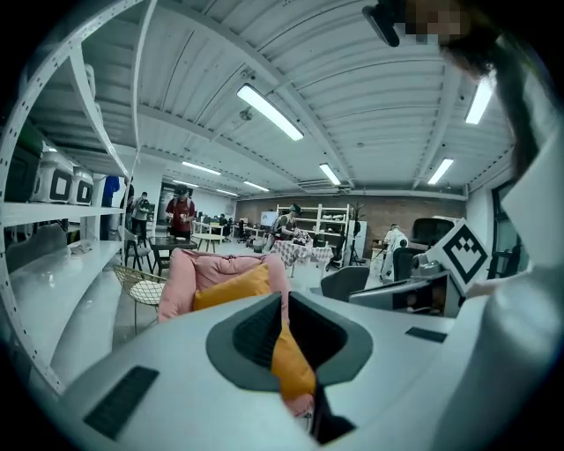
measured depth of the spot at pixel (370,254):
142 in
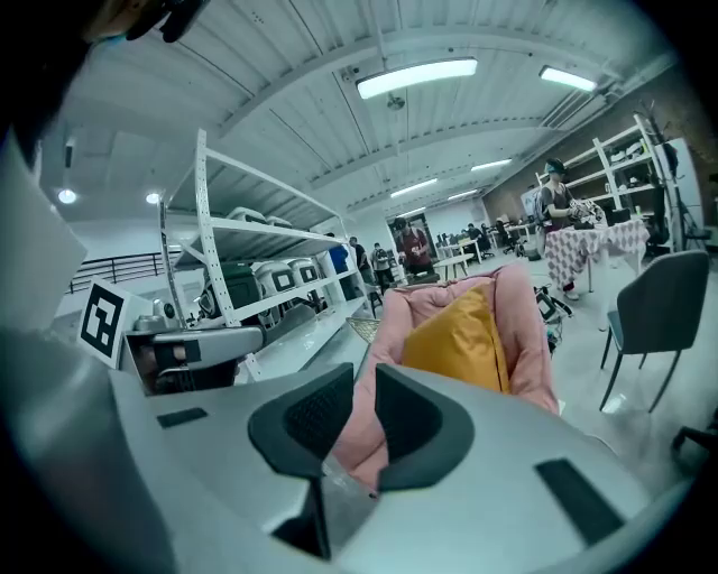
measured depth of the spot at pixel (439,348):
16 in
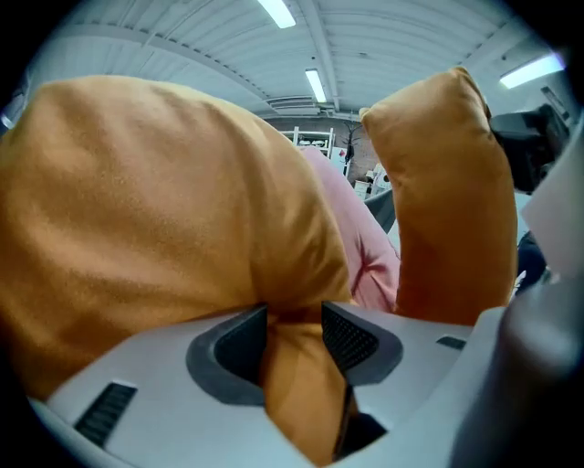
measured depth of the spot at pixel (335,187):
11 in
